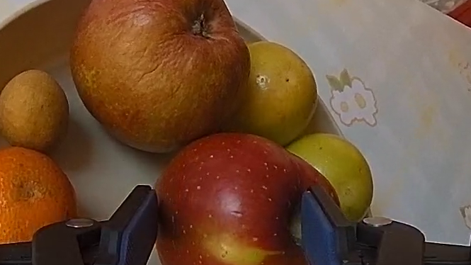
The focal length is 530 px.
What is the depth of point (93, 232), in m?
0.104
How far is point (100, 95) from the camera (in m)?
0.172
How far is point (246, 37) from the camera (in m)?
0.240
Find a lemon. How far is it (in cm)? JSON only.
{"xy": [280, 98], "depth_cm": 21.1}
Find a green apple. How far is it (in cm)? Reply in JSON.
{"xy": [331, 156], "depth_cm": 21.2}
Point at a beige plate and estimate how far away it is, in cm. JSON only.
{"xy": [103, 168], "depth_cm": 19.1}
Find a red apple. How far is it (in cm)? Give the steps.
Pixel: (158, 57)
Opposite edges: (80, 96), (233, 20)
Size in pixels = sqrt((233 - 80)**2 + (96 - 20)**2) = 171 px
Actual size ~ 5.9 cm
Distance from the camera = focal length * actual size / size in pixels = 530 * 5.9 / 171 = 18.3 cm
